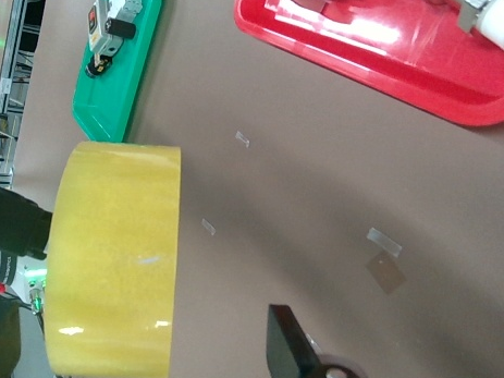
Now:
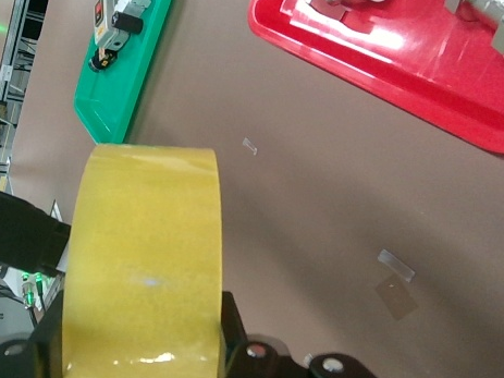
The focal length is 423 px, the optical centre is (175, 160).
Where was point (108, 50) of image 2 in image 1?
[103, 56]
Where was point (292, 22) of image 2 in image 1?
[276, 17]
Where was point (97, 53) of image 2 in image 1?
[92, 60]
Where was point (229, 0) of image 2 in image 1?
[216, 0]
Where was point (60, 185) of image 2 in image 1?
hidden
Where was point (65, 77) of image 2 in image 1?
[63, 86]
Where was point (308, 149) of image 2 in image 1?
[297, 138]
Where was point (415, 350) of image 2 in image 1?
[406, 321]
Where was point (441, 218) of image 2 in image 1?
[423, 193]
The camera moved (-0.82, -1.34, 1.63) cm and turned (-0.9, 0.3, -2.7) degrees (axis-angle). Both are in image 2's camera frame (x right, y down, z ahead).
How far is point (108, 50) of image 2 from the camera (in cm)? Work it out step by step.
Match in image 1: (103, 56)
Lens distortion: small
Without the rotation = (103, 56) rotated by (0.9, -0.3, 2.7) degrees = (106, 45)
Shift in y = 45 − 50 = -5 px, too small to triangulate
Estimated depth ≈ 83.7 cm
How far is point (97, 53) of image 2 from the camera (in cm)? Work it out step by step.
Match in image 1: (92, 60)
Lens distortion: small
Without the rotation = (92, 60) rotated by (0.9, -0.3, 2.7) degrees = (94, 49)
Shift in y = 49 − 53 = -4 px, too small to triangulate
Estimated depth ≈ 87.6 cm
